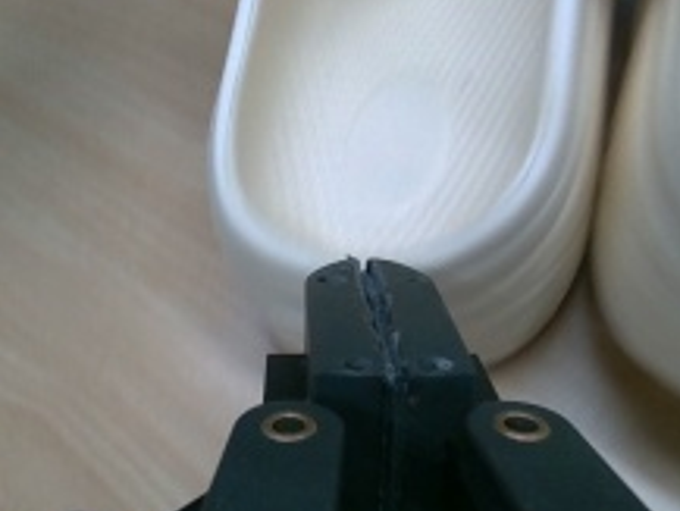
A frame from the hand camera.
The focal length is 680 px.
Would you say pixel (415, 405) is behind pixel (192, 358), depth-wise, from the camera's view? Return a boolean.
False
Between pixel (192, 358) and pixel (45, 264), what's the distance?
62 millimetres.
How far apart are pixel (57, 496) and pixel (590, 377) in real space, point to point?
129 millimetres.
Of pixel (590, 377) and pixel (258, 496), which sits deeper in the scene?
Pixel (590, 377).
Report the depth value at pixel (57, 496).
161 millimetres.
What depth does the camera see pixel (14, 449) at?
170 millimetres.
